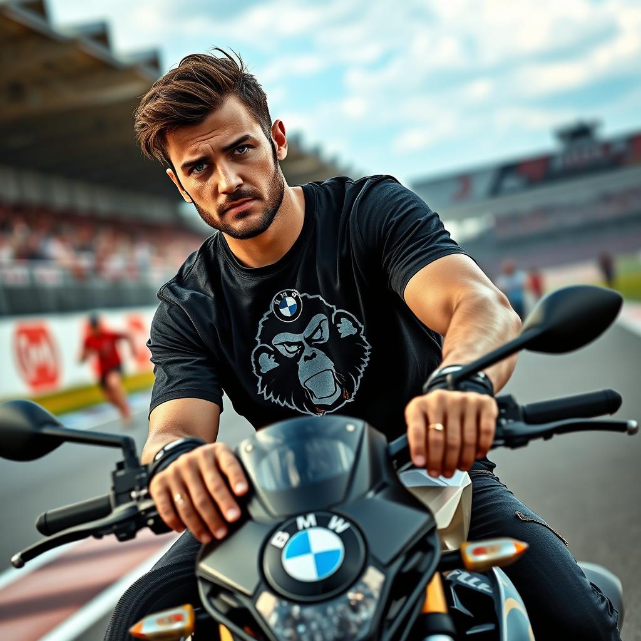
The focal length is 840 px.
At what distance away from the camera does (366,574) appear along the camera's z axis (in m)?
1.32

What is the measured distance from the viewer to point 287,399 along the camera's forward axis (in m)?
2.49

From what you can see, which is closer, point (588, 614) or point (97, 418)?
point (588, 614)

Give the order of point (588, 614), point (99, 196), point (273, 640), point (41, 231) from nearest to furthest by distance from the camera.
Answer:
point (273, 640) → point (588, 614) → point (41, 231) → point (99, 196)

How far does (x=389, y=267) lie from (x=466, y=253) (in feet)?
0.77

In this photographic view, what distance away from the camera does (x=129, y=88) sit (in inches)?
894

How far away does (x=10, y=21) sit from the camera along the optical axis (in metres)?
17.2

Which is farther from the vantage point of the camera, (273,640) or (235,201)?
(235,201)

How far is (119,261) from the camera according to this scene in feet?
69.3

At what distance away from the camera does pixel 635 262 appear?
48.7 metres

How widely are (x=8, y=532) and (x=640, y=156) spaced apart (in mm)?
61197

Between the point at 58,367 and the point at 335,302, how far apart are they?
43.3 ft

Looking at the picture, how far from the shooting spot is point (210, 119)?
245 centimetres

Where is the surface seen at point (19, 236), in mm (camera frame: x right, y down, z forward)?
(-6170, -1714, 17250)

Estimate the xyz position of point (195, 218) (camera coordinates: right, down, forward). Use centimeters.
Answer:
(-664, -541, 4472)

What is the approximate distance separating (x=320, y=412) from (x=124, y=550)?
386 cm

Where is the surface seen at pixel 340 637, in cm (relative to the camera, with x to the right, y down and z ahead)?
(3, 47, 125)

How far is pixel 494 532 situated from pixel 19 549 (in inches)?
200

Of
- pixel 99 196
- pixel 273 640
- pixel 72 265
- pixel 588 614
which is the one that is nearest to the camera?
pixel 273 640

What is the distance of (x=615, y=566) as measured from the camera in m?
4.36

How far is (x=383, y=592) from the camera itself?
4.30 ft

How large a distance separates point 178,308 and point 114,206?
34.9 meters

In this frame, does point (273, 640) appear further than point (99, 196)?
No
